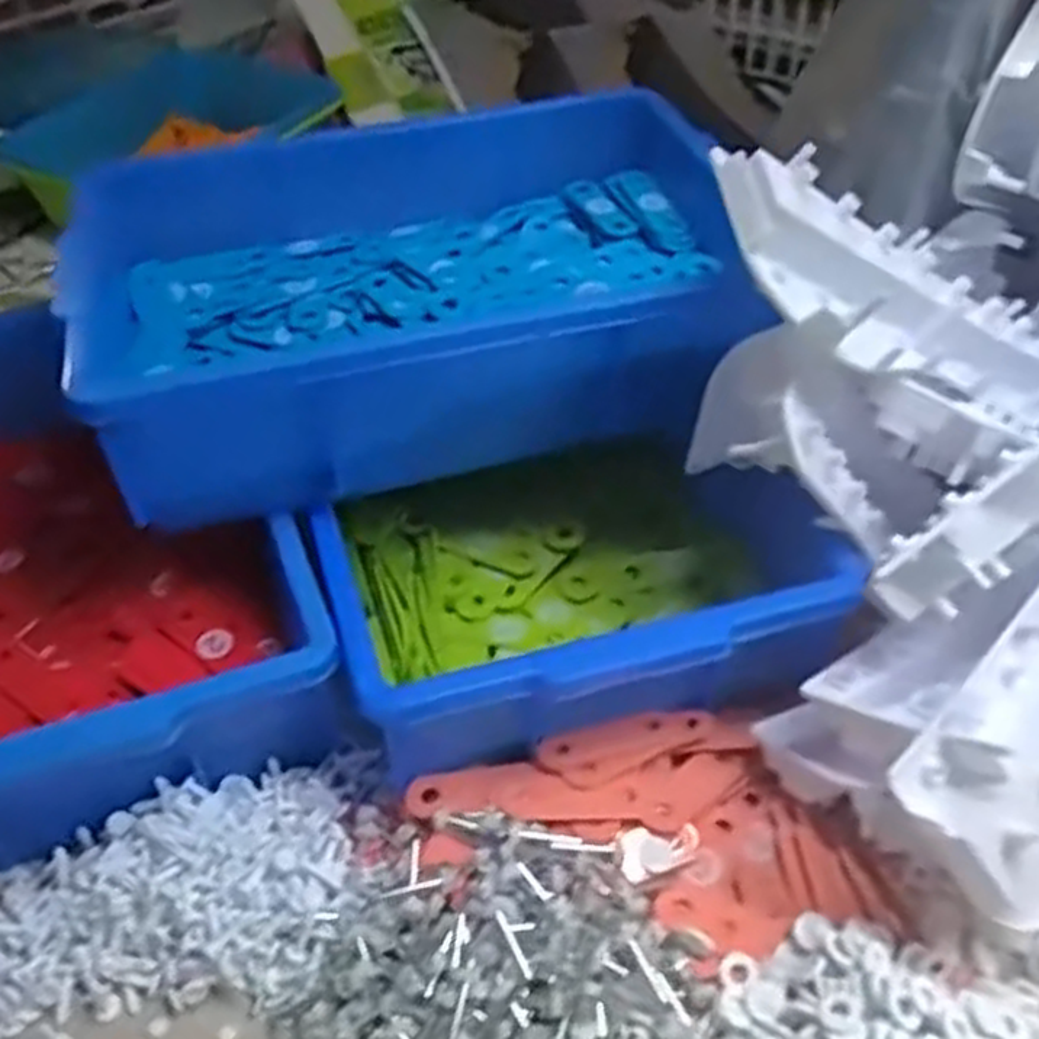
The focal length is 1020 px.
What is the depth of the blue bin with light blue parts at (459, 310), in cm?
58.6
